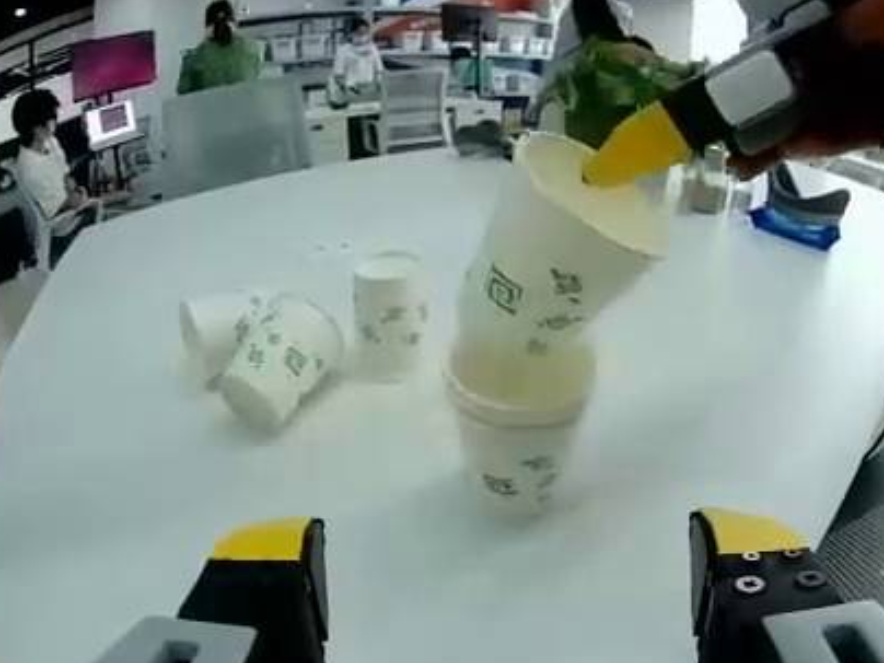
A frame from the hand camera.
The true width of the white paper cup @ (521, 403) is 5.5 centimetres.
